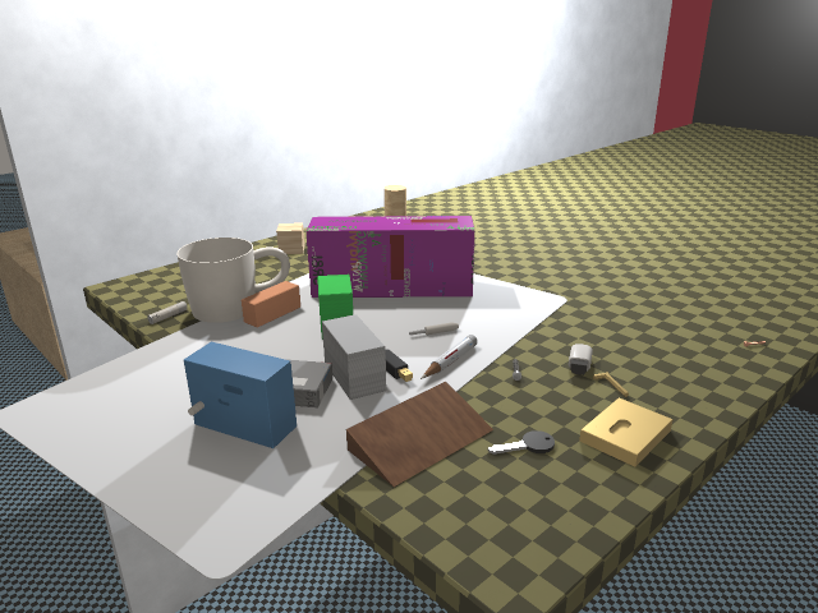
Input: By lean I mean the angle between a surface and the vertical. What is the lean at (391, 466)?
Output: 71°.
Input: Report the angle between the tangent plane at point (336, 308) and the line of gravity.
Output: 0°.
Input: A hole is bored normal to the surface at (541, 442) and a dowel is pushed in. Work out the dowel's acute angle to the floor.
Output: 88°.
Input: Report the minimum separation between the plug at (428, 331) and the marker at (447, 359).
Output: 2.8 cm.
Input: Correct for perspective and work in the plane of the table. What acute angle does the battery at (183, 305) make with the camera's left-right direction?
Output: 54°.
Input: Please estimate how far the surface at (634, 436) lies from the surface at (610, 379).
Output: 9.5 cm.
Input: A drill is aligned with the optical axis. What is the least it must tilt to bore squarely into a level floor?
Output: 65°.
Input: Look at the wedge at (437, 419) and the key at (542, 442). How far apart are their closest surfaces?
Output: 1.5 cm.
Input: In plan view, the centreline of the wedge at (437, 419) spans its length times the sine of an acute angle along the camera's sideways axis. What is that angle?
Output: 50°.
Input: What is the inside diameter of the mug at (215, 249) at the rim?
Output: 7.7 cm.
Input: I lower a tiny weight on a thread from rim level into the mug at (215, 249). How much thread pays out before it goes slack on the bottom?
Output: 6.3 cm.
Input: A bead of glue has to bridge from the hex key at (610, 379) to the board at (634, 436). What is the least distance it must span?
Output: 2.0 cm.
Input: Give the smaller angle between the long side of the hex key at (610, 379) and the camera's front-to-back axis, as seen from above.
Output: 15°.
